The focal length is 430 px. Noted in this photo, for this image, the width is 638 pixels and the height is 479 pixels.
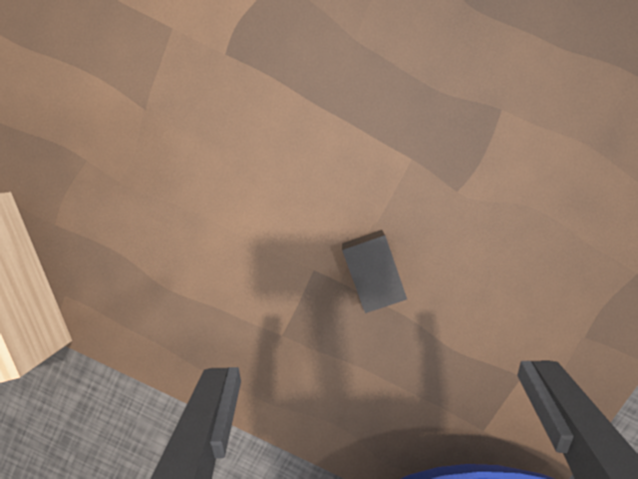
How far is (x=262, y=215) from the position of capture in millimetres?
215

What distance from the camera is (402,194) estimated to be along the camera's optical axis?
0.21m

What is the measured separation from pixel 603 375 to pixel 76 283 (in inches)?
10.93

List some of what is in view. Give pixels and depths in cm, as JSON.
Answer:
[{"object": "block", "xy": [374, 271], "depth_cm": 20.2}]

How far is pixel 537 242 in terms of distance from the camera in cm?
21.2

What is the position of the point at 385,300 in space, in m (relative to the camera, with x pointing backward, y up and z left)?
(-0.204, -0.029, -0.031)

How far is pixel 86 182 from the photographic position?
8.49 inches

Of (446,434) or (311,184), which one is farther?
(446,434)

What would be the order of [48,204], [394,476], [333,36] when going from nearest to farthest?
[333,36], [48,204], [394,476]

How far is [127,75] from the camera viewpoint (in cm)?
20.5

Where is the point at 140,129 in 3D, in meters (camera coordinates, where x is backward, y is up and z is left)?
(-0.210, 0.053, 0.086)

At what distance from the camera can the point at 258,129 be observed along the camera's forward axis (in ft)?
0.68

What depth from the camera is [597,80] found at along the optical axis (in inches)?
7.73

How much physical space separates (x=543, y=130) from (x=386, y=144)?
0.07 meters

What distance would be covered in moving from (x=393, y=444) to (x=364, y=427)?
0.02 meters

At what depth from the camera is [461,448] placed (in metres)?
0.23

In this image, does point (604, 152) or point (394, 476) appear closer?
point (604, 152)

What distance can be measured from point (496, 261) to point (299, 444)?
0.14 metres
